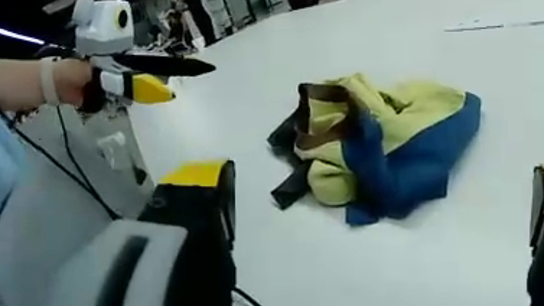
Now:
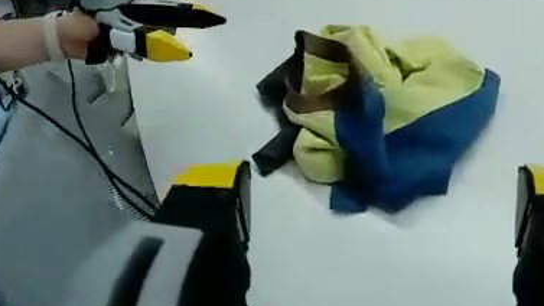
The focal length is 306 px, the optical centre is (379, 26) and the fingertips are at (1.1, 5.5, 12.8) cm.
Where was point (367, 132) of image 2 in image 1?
[370, 153]
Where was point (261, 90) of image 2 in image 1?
[273, 142]
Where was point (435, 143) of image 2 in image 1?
[428, 157]
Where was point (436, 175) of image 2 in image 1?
[434, 182]
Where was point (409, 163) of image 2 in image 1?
[409, 176]
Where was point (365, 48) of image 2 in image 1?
[361, 89]
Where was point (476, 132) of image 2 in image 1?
[465, 145]
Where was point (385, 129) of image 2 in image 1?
[385, 150]
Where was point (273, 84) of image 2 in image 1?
[283, 134]
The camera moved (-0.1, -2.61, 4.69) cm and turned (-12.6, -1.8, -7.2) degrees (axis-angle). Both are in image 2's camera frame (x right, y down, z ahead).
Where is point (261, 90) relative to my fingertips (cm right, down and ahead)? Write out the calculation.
Match in image 1: (273, 142)
Lens distortion: too large to triangulate
Estimated depth ≈ 34.2 cm
Right of the camera ≈ -14.1 cm
Down from the camera ≈ 7.7 cm
Offset = (right, down, depth) - fingertips = (-14.1, 7.7, 34.2) - (1.1, 5.5, 12.8) = (-15.2, 2.2, 21.4) cm
Between the fingers? no
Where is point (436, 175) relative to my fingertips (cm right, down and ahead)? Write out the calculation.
Match in image 1: (434, 182)
Lens distortion: noticeable, but triangulation still works here
Corrected for the turn = (434, 182) rotated by (12.6, 1.8, 7.2) degrees = (425, 111)
Parallax in y = 111 - 175 = -64 px
Pixels from centre = 111 - 26 = 85 px
Depth = (focal length * move down - pixels from centre * move ahead) / parallax = (306 * (-2.61) - 85 * 4.69) / (-64) = (-798.66 - 398.65) / (-64) = -1197.31 / (-64) = 18.7 cm
Right of the camera ≈ 3.9 cm
Down from the camera ≈ 10.0 cm
Offset = (right, down, depth) - fingertips = (3.9, 10.0, 18.7) - (1.1, 5.5, 12.8) = (2.8, 4.5, 5.9) cm
Between the fingers? no
